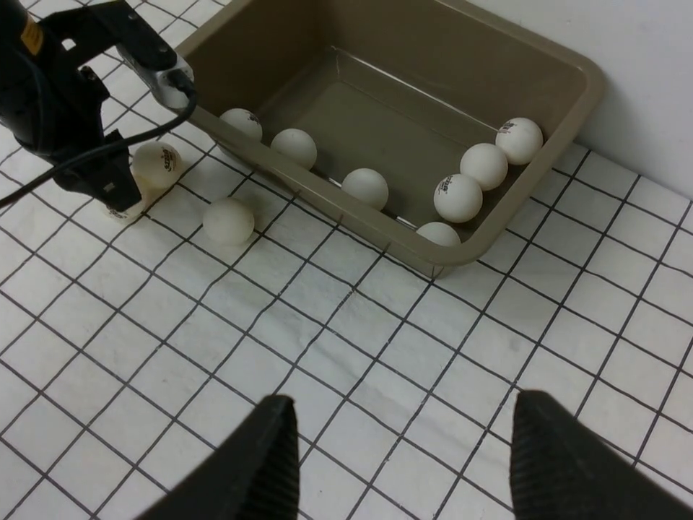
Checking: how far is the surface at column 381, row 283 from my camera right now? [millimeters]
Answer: 533 millimeters
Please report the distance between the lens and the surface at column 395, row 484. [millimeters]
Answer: 449 millimeters
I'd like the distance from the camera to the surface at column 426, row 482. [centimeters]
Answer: 44.8 centimeters
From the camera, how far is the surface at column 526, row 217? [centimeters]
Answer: 55.7 centimeters
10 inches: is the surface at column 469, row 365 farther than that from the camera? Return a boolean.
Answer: true
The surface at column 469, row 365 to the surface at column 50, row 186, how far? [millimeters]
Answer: 402 millimeters
